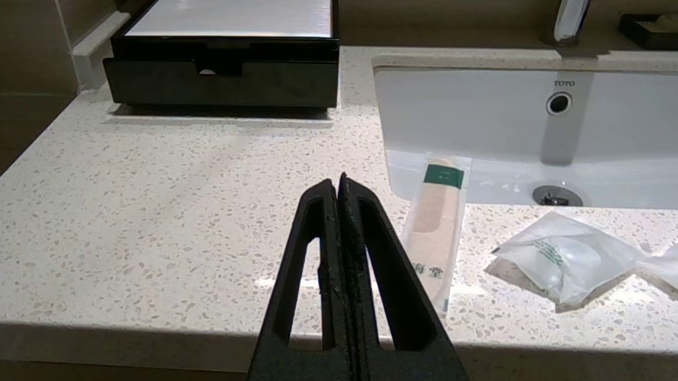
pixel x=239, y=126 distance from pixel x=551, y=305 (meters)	0.301
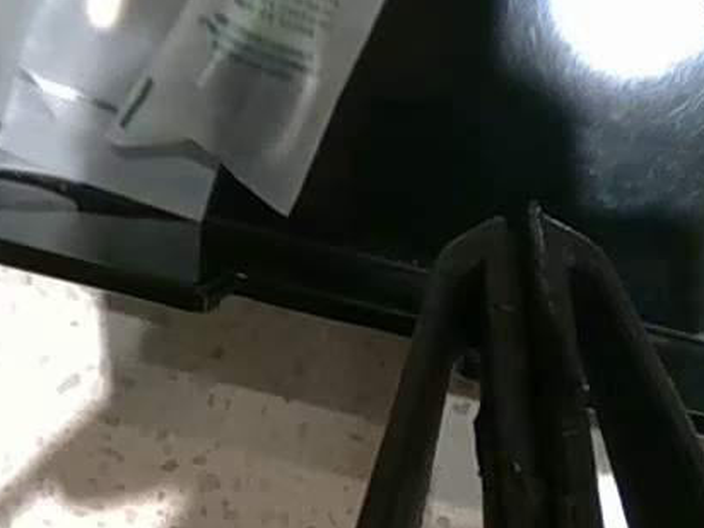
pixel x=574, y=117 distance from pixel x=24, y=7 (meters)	0.104
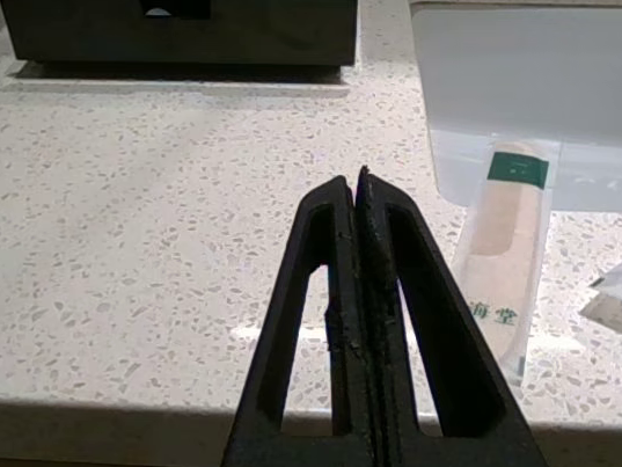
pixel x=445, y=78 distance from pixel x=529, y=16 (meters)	0.082
